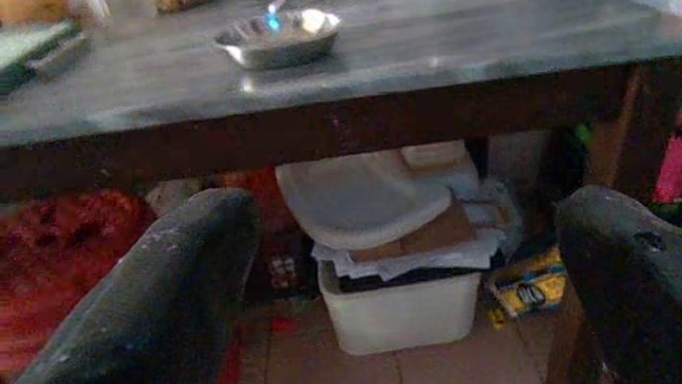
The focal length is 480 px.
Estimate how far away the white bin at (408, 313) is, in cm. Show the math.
Physical size ≈ 30.7 cm
Endpoints: (326, 307), (474, 318)
Size in pixels = √((474 - 326)² + (318 - 307)²) = 148 px
Depth = focal length · physical size / size in pixels = 480 · 30.7 / 148 = 99.6 cm
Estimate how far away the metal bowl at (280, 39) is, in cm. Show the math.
Physical size ≈ 11.0 cm
Endpoints: (222, 48), (337, 31)
Size in pixels = √((337 - 222)² + (48 - 31)²) = 116 px
Depth = focal length · physical size / size in pixels = 480 · 11.0 / 116 = 45.5 cm
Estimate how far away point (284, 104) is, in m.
0.420
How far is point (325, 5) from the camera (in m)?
0.651
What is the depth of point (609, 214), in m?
0.085
